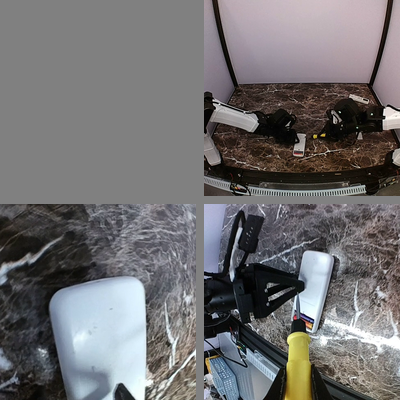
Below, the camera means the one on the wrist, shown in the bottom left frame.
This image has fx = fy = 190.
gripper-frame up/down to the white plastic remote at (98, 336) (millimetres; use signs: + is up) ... 32
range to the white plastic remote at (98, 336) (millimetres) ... 89
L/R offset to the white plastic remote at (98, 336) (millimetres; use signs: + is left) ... -8
